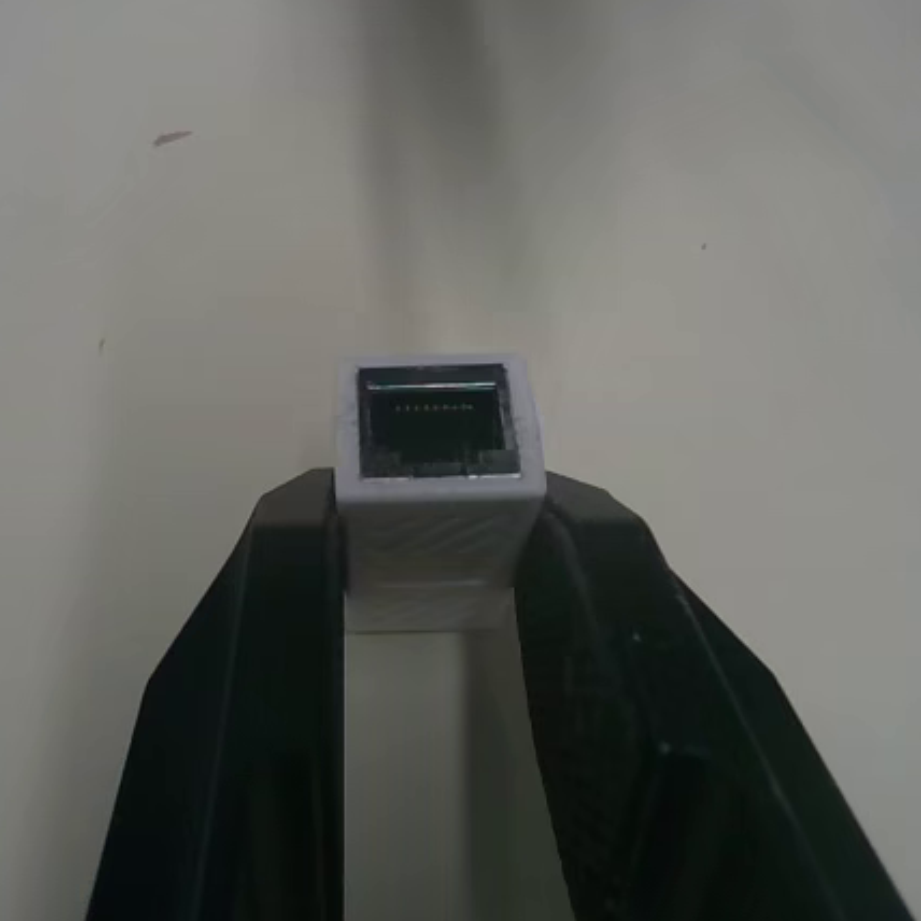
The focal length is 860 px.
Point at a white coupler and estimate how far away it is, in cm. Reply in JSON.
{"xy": [437, 435], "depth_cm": 8.4}
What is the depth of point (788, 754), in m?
0.060
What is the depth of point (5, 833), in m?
0.091
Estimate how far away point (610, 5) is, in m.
0.170
